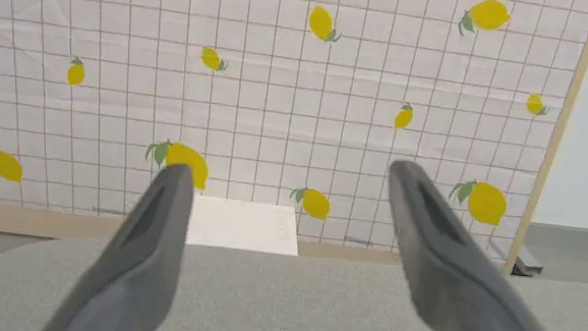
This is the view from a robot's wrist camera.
Between the point at (239, 324) and the point at (177, 114), the one that lies farther from the camera is the point at (177, 114).
The extra depth of the point at (356, 234) over the point at (389, 293) is 59.6 centimeters.
The camera depth at the point at (354, 70) is 89.4 centimeters.
